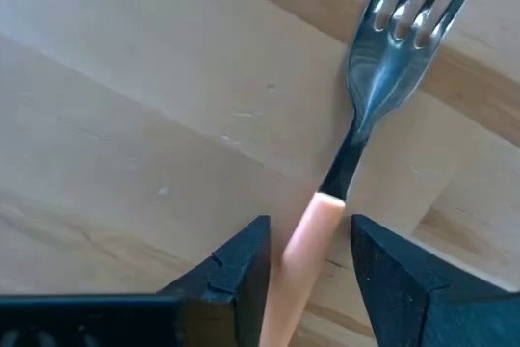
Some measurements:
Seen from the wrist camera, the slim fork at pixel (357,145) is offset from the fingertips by 1.3 centimeters to the right.
